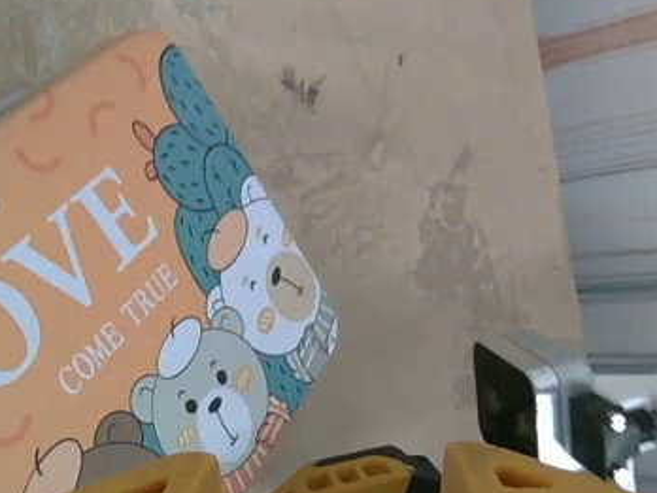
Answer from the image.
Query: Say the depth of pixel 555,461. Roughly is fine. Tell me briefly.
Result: The depth of pixel 555,461 is 24 centimetres.
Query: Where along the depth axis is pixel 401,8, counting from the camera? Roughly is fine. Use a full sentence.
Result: From the look of it, pixel 401,8 is 46 centimetres from the camera.
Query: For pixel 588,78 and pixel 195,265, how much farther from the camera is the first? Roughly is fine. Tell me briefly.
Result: The range offset of pixel 588,78 beyond pixel 195,265 is 45 centimetres.
